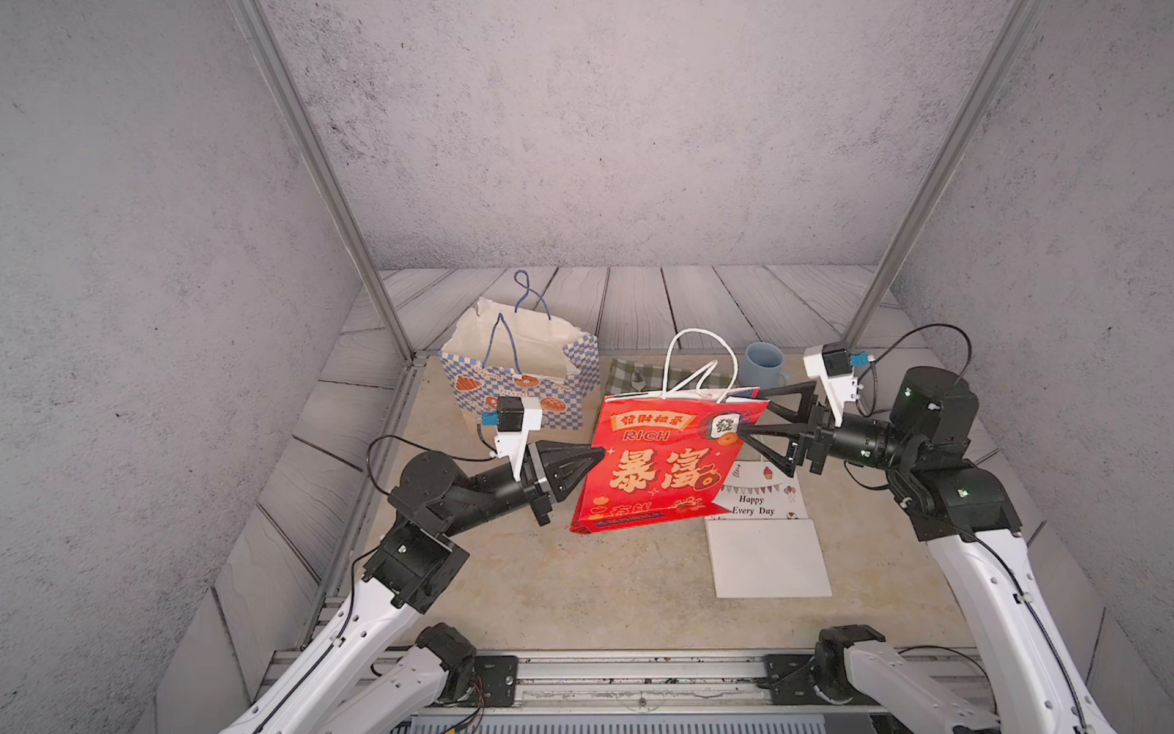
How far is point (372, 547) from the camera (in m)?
0.905
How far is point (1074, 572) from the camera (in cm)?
66.0
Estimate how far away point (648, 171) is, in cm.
91.8
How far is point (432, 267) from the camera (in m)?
1.081
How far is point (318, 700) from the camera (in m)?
0.417
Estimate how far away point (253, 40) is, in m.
0.722
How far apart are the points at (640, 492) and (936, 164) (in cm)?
86.2
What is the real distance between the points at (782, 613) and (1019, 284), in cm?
67.4
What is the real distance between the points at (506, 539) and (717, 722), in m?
0.468
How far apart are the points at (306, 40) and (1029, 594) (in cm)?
118.2
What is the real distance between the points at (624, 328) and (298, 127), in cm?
78.4
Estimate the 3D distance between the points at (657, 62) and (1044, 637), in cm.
89.6
